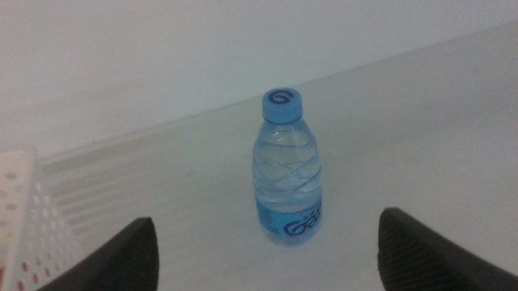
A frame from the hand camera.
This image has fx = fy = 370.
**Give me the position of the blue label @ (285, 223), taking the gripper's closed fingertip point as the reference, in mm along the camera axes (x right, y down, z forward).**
(21, 42, 226)

